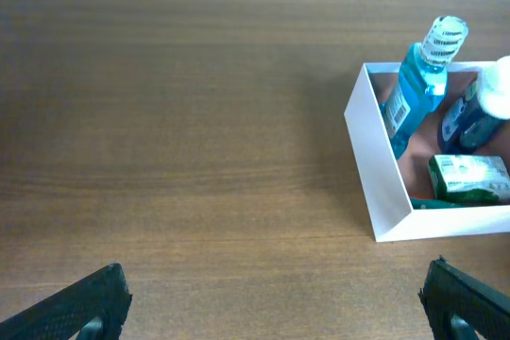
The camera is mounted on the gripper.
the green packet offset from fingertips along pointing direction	10.1 inches
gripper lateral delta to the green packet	right by 9.1 inches
